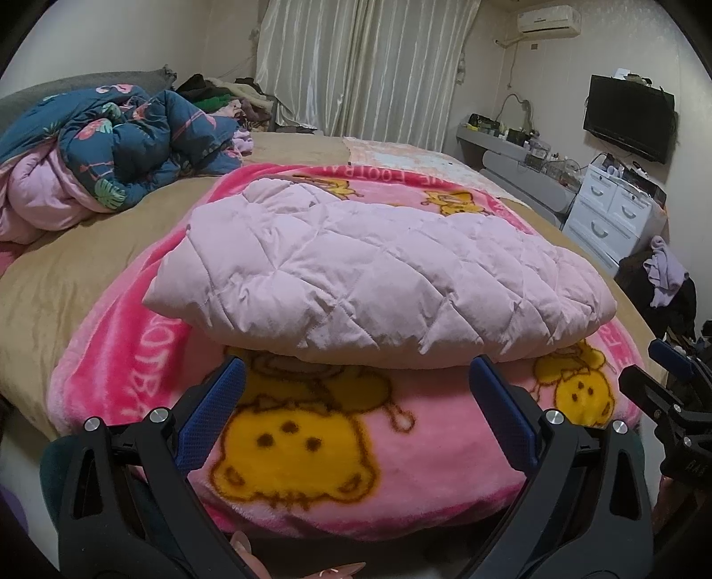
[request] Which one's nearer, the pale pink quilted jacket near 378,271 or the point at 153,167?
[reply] pale pink quilted jacket near 378,271
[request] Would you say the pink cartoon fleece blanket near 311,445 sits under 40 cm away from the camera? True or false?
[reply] true
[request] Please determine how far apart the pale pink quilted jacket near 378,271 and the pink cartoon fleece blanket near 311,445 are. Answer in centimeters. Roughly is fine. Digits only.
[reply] 16
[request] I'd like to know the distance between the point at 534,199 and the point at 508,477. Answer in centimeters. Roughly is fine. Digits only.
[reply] 202
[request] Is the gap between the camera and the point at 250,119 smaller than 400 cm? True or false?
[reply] true
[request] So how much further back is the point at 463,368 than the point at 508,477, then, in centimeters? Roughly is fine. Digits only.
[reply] 9
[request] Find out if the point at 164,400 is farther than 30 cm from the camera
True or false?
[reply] false
